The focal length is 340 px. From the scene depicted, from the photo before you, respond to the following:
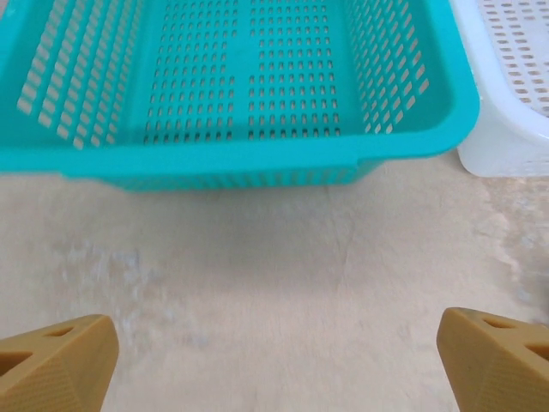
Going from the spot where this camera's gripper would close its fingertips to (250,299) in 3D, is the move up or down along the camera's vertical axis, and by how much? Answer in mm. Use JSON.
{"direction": "down", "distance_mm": 32}

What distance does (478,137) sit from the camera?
0.20 meters

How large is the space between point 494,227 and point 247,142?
0.20 meters

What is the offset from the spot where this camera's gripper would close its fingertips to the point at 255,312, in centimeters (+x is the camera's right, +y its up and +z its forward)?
(-1.2, -4.0, 13.3)

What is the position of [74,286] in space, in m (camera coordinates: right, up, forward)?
(-0.144, -0.060, 0.242)

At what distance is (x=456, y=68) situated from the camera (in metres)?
0.17

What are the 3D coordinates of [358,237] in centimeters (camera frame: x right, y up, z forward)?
(6.3, -2.4, 24.4)

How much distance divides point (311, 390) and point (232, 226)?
12.2cm

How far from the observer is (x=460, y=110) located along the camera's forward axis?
0.513 ft

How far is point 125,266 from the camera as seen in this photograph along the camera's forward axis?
0.804ft

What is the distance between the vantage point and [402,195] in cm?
25.5

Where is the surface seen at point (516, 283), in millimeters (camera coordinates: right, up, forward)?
(167, -54, 224)

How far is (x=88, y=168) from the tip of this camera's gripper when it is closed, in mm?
117

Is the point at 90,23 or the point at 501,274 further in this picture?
the point at 90,23

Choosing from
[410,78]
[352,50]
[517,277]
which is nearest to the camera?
[410,78]

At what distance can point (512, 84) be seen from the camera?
0.28m

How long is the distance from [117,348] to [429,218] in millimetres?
222

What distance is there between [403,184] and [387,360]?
12.7 cm

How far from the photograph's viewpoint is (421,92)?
188 mm

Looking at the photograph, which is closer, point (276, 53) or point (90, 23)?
point (90, 23)

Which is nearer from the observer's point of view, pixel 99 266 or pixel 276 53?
pixel 99 266

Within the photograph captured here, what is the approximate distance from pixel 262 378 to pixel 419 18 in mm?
238

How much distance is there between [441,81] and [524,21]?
0.751ft

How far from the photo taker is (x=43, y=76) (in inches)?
8.34

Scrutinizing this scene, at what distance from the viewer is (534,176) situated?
253 mm

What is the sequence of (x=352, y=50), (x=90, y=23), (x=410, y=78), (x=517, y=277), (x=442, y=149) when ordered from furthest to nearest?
(x=352, y=50)
(x=90, y=23)
(x=517, y=277)
(x=410, y=78)
(x=442, y=149)

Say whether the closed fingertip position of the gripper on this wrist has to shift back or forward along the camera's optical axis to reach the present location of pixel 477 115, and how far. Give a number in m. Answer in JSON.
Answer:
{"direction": "forward", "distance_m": 0.061}
